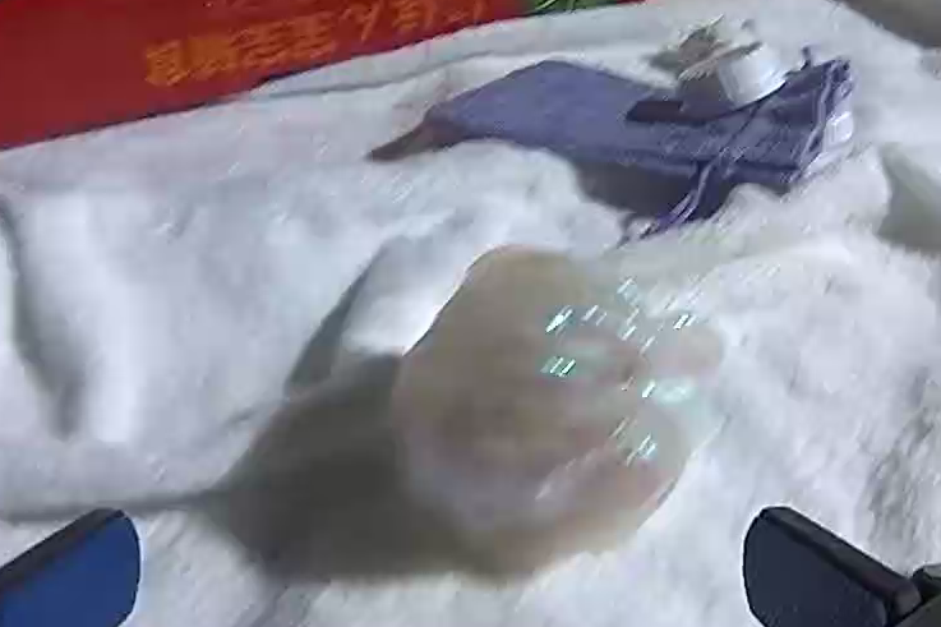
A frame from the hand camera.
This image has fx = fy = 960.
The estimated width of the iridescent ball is 0.058m.
